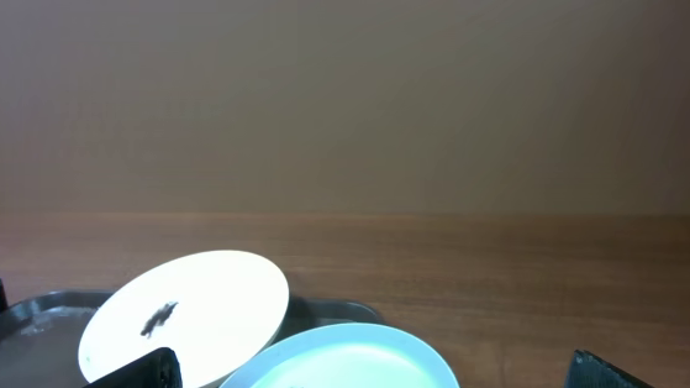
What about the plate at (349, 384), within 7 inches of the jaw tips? nope
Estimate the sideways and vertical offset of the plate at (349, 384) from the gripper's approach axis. left 0.7 inches, then down 6.8 inches
